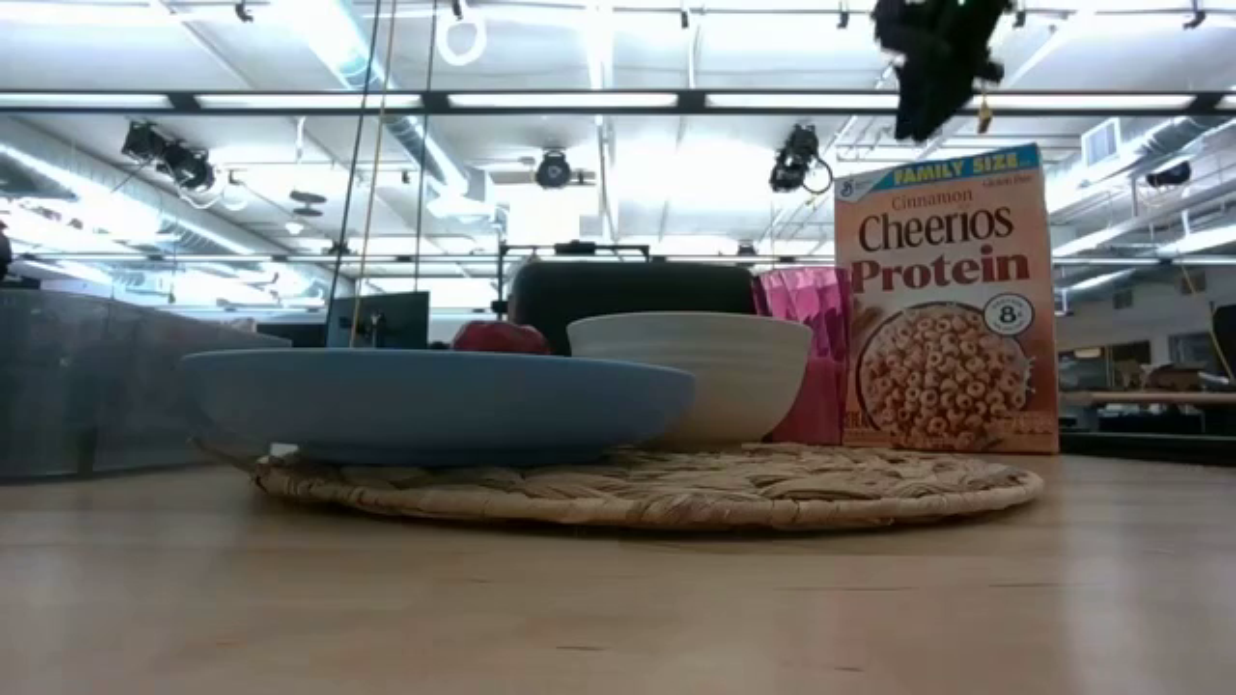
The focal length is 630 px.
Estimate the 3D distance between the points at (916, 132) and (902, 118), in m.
0.054
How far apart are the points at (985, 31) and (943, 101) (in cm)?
7.7
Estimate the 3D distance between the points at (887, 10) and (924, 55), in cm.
9.7
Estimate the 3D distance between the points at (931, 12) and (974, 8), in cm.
3.7
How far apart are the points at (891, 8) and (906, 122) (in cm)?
10.8
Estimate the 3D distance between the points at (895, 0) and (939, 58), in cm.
10.1
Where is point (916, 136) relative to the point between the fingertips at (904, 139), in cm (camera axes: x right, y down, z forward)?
1.8, -0.8, 1.2
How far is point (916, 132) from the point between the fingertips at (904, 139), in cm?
2.4
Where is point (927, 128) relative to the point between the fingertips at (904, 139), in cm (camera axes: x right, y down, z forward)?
2.6, -1.3, 0.3
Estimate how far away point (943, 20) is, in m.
0.594
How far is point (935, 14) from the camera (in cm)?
60.4
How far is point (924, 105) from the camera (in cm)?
60.9
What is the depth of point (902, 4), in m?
0.609
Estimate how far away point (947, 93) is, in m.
0.651
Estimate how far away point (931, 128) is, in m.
0.662
